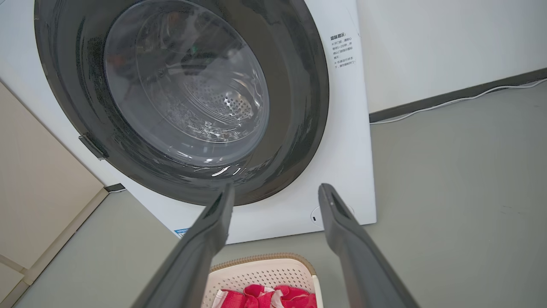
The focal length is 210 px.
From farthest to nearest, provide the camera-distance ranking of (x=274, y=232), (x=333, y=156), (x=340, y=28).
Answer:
(x=274, y=232) > (x=333, y=156) > (x=340, y=28)

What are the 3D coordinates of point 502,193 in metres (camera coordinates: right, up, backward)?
(0.481, -0.044, -0.419)

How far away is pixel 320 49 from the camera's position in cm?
28.1

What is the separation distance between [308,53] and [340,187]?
26.2 centimetres

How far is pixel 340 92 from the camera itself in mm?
319

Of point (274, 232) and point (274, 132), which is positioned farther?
point (274, 232)

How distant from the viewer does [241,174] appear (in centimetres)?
40.9

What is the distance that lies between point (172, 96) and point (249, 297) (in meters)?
0.441

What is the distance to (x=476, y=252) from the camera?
0.365m

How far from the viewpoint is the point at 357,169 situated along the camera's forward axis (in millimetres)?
403

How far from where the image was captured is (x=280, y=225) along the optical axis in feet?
1.737

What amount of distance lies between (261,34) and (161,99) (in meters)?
0.242

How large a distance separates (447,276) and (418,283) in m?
0.050

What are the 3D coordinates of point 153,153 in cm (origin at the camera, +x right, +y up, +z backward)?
(-25.2, 3.8, -43.6)

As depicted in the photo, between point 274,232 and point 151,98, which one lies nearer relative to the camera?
point 151,98

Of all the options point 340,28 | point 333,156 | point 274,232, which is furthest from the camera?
point 274,232

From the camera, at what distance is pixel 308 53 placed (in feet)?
0.910

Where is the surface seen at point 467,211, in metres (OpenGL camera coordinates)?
(0.406, -0.083, -0.426)

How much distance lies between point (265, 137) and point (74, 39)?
315 mm

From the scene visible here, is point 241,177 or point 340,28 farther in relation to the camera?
point 241,177

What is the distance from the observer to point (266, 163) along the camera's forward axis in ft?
1.254

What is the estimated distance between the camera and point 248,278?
0.452 m

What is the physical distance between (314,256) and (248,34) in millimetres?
465
